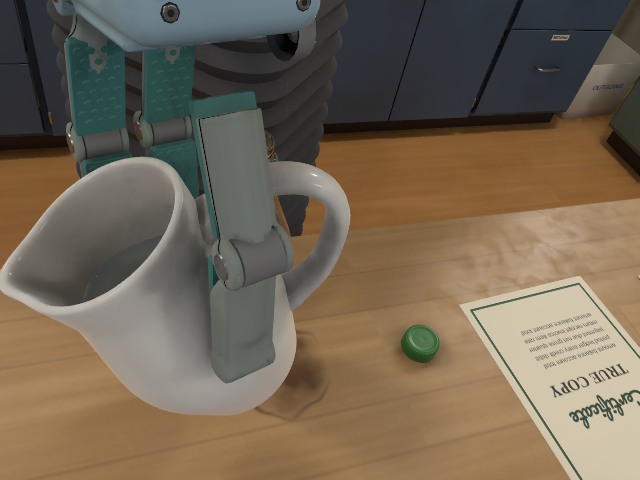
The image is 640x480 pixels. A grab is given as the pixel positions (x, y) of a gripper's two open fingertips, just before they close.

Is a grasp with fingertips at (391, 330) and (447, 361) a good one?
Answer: Yes

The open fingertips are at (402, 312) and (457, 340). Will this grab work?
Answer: No

